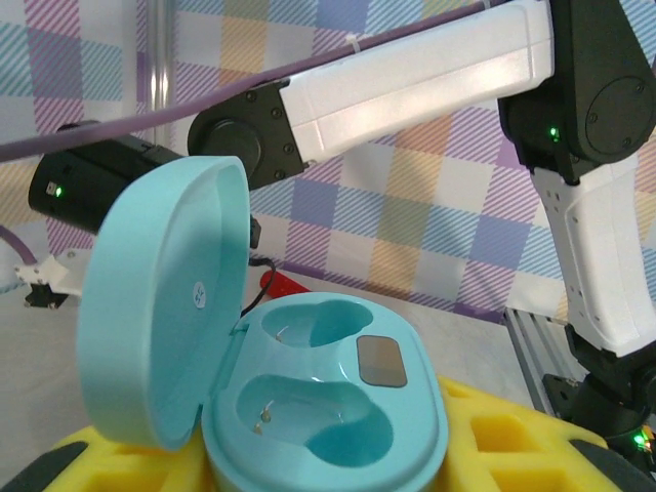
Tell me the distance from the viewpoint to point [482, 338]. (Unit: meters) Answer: 0.627 meters
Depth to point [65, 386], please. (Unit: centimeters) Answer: 40.4 centimeters
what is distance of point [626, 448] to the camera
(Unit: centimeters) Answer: 42.2 centimeters
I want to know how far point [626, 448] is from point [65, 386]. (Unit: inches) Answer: 23.1 inches
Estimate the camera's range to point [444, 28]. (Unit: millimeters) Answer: 251 millimeters
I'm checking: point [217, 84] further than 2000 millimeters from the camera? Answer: no
